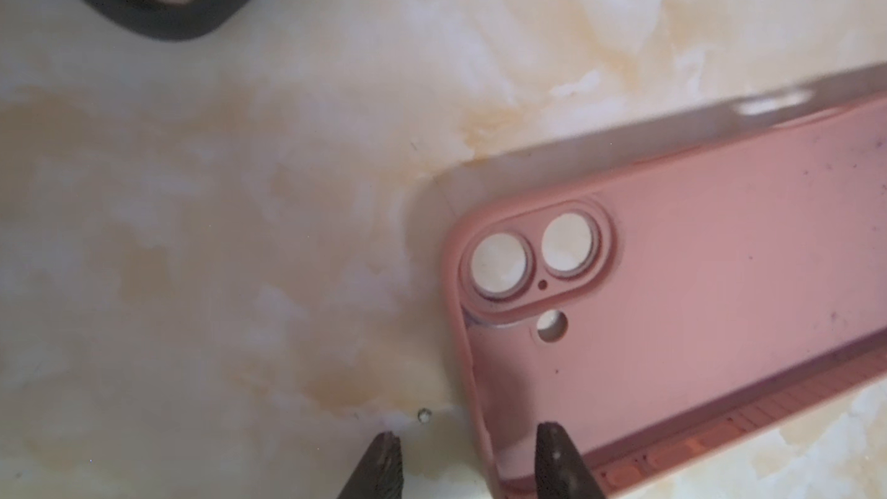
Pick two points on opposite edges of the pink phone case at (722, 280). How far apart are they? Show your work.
True size ≈ 7.6 cm
Edges: (686, 151), (763, 428)
Size in pixels = sqrt((763 - 686)^2 + (428 - 151)^2) = 288 px
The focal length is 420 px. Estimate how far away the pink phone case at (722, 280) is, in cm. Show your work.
Distance from the camera = focal length * true size / size in pixels = 420 * 7.6 / 288 = 11.1 cm
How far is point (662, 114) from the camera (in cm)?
10.3
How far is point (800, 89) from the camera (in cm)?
11.1
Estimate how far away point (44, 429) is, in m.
0.08
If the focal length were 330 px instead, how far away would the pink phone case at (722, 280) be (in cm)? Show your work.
Distance from the camera = focal length * true size / size in pixels = 330 * 7.6 / 288 = 8.7 cm
